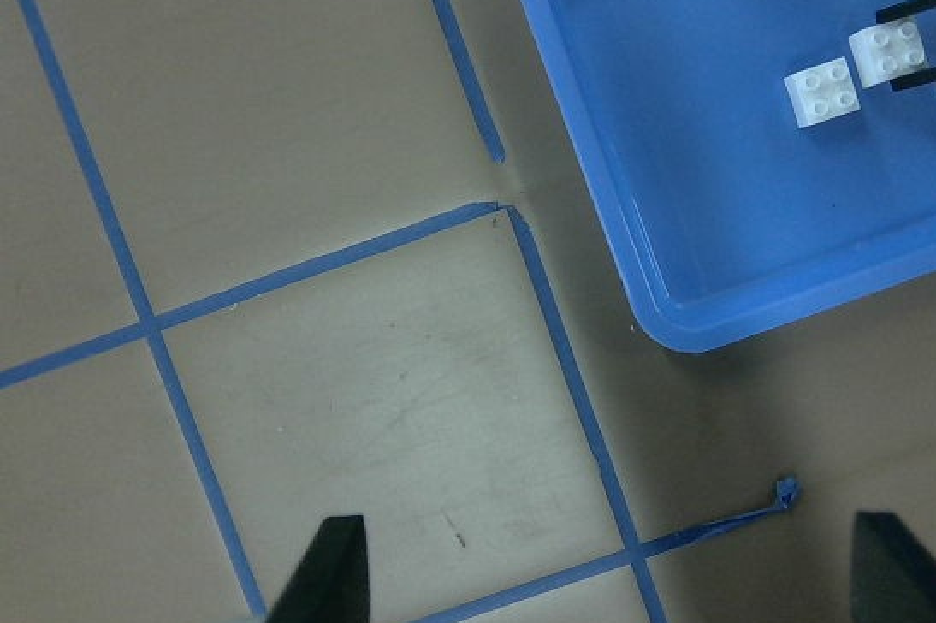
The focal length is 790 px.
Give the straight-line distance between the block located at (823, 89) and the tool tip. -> Approx. 36.9 centimetres.
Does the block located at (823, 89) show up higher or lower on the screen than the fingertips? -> Higher.
